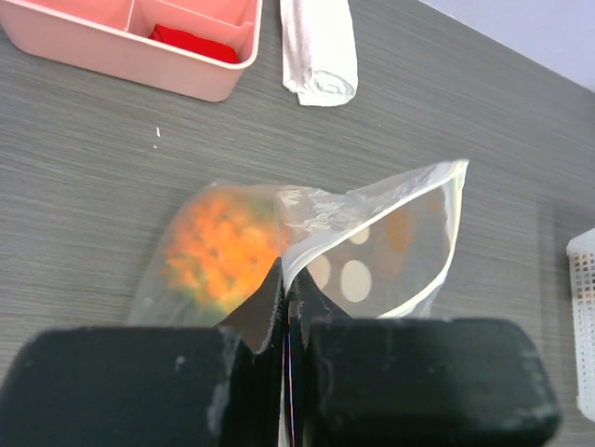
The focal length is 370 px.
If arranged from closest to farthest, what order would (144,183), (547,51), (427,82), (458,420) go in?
(458,420) → (144,183) → (427,82) → (547,51)

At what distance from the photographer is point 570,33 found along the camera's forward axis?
64.7 centimetres

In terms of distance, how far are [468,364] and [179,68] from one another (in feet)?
1.258

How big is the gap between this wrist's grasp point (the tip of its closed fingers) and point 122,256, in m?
0.259

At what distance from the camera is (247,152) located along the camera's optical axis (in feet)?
1.389

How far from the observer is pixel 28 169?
33.3cm

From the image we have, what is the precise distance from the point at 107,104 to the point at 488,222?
1.745 ft

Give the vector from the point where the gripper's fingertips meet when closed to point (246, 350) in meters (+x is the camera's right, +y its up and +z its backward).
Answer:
(-0.002, 0.004, 0.108)

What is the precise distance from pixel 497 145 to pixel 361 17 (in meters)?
0.303

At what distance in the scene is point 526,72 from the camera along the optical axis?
0.685 m

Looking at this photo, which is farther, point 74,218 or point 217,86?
point 217,86

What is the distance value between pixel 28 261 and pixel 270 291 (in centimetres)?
30.7

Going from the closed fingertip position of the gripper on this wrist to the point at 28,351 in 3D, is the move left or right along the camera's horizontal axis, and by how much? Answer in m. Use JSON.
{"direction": "left", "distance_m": 0.021}

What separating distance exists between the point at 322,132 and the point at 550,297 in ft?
1.464

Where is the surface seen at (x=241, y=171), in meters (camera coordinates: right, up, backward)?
(-0.065, 0.061, -0.415)

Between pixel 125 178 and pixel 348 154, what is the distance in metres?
0.268

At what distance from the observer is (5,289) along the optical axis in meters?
0.307

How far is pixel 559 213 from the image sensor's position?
24.59 inches

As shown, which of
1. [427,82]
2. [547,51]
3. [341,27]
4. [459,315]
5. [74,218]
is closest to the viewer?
[74,218]

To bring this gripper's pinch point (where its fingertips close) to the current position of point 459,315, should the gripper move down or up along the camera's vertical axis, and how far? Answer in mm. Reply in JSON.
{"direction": "down", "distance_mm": 103}

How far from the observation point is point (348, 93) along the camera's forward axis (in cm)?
46.1

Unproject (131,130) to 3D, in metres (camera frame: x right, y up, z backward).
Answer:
(-0.174, 0.098, -0.378)

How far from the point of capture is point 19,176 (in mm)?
329

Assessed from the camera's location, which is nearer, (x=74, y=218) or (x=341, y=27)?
(x=74, y=218)

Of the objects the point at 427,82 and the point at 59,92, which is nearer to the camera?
the point at 59,92

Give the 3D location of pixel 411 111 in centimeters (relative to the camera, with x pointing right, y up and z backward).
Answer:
(16.8, 17.0, -54.2)

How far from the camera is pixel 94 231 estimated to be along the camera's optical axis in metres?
0.344
